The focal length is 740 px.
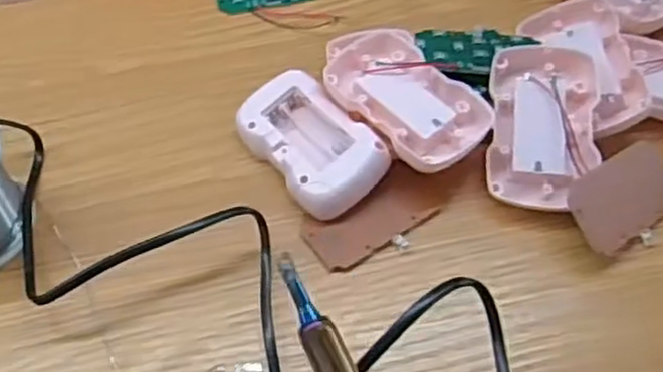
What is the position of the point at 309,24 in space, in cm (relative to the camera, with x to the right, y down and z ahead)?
(-1.4, -10.6, 47.5)

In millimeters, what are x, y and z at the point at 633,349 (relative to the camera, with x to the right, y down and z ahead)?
(136, 73, 360)

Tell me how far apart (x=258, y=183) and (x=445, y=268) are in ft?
0.354

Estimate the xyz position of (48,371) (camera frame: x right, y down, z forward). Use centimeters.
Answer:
(-13.4, 8.7, 34.9)

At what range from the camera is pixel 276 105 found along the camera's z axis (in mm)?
413

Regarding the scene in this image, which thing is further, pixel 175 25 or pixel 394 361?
pixel 175 25

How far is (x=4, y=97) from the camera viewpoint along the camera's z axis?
0.432m

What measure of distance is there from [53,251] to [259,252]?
108mm

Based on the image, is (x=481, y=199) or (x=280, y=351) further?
(x=481, y=199)

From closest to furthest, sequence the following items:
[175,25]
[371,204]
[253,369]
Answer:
1. [253,369]
2. [371,204]
3. [175,25]

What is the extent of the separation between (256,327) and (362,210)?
0.085 meters

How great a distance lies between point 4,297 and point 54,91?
0.136 m

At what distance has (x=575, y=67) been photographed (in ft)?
1.341

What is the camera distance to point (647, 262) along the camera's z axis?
1.265 feet

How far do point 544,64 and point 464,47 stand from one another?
0.049 metres

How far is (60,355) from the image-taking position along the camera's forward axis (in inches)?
13.90

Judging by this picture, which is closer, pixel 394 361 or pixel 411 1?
pixel 394 361

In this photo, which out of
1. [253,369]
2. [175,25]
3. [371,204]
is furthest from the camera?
[175,25]

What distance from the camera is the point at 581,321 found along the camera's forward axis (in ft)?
1.206

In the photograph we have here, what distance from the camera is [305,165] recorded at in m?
0.388

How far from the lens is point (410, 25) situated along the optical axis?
0.467 metres

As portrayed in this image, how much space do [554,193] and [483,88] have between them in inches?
2.63

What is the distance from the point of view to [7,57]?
45.3 centimetres
